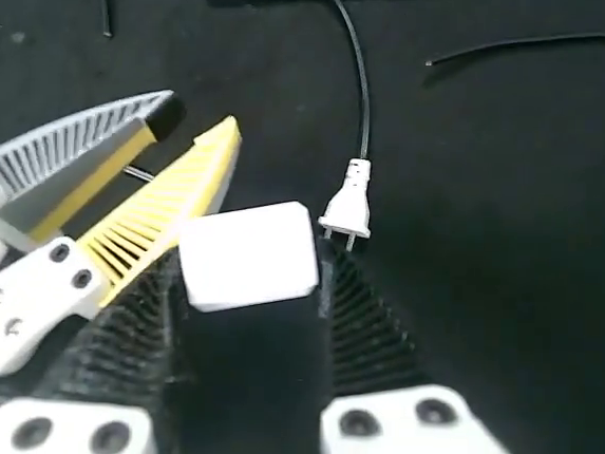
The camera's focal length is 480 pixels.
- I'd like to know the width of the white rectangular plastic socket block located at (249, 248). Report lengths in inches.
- 1.0 inches
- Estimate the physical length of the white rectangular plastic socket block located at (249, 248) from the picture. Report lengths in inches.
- 1.4 inches
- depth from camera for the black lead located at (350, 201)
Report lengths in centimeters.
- 23.9 centimeters
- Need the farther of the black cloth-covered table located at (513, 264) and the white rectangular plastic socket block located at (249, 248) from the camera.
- the black cloth-covered table
